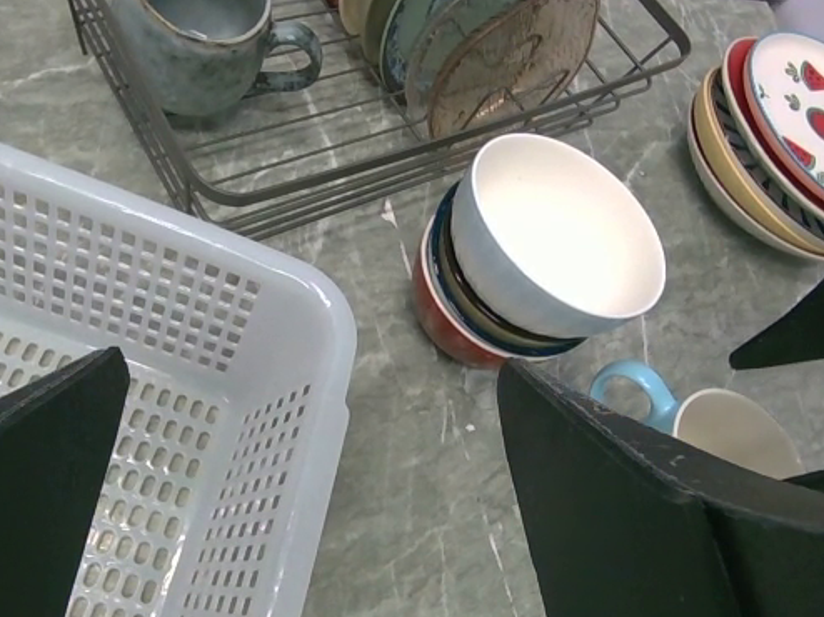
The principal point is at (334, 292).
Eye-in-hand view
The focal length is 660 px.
The mug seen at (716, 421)'s position minus the fingertip position, in camera axes x right, y down, z forward, units of inches: what is it?
8.7, 2.2, 8.5

